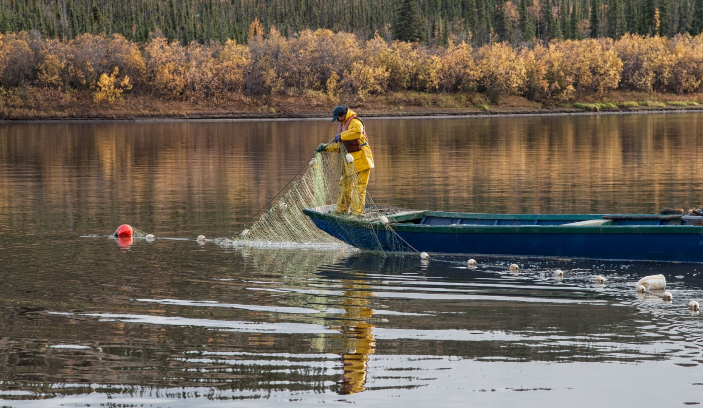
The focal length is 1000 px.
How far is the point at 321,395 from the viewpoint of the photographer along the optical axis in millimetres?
10766

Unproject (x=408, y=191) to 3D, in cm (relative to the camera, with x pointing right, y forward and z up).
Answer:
(189, 3328, 43)

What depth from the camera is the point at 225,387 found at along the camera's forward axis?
36.2 feet

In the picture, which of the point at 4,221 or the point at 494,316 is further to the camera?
the point at 4,221

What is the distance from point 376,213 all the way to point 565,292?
249 inches

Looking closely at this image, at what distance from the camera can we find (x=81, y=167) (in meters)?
46.2

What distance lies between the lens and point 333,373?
11.6 m

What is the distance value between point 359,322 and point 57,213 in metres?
16.4

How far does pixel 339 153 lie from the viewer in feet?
70.6

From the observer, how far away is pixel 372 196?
104 ft

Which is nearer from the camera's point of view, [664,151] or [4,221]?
[4,221]

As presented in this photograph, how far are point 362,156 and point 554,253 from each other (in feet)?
14.8

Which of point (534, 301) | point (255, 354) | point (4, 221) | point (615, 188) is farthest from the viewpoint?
point (615, 188)

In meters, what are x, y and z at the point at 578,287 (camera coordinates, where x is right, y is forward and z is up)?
(3.78, 16.52, -1.38)

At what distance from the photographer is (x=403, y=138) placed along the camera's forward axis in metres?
68.4

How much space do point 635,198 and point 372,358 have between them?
61.9ft

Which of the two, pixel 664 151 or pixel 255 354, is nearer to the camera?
pixel 255 354

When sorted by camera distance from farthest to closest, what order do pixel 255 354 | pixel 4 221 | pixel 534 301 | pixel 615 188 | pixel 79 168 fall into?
pixel 79 168 → pixel 615 188 → pixel 4 221 → pixel 534 301 → pixel 255 354

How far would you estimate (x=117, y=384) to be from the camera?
11.3 m

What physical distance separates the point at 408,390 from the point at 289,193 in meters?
12.1

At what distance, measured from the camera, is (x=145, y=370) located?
11.9 m

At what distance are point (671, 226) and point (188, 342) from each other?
9526mm

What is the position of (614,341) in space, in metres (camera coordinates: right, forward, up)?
(3.40, 12.80, -1.77)
